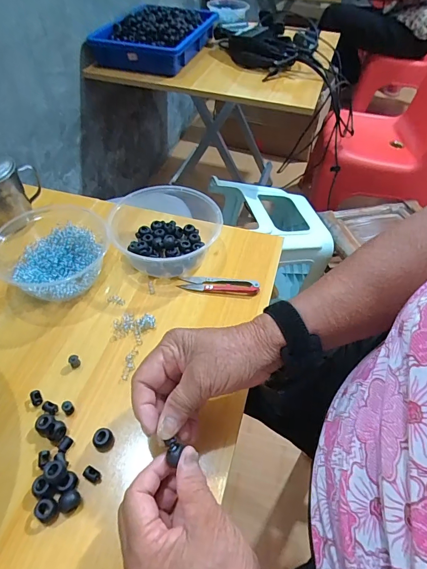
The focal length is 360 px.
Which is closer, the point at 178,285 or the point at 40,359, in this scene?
the point at 40,359

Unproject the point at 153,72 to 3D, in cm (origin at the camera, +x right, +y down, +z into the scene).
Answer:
(-14.8, -52.2, 88.7)

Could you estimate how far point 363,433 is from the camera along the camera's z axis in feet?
0.815

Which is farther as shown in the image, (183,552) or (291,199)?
(291,199)

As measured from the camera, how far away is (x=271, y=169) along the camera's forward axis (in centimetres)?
137.6

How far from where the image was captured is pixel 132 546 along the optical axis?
0.775ft

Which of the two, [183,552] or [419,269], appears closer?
[183,552]

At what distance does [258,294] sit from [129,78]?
731mm

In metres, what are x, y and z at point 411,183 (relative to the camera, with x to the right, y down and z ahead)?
(0.575, -0.292, 1.046)

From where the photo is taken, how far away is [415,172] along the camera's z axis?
1.018 metres

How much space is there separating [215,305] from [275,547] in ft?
1.861

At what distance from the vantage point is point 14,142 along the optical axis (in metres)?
0.734

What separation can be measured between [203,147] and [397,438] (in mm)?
1424

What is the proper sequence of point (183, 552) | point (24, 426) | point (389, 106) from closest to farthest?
point (183, 552), point (24, 426), point (389, 106)

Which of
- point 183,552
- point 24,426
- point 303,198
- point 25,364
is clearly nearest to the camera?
point 183,552

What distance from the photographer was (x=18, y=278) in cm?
42.7

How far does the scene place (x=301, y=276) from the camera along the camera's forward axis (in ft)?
3.480

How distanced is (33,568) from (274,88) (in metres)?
1.010

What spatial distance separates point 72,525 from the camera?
295 mm

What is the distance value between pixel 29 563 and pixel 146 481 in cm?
11.4

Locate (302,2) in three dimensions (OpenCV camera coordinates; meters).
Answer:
(0.393, -1.254, 1.602)

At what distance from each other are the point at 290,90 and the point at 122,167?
0.566 m

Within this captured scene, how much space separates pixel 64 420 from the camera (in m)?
0.347
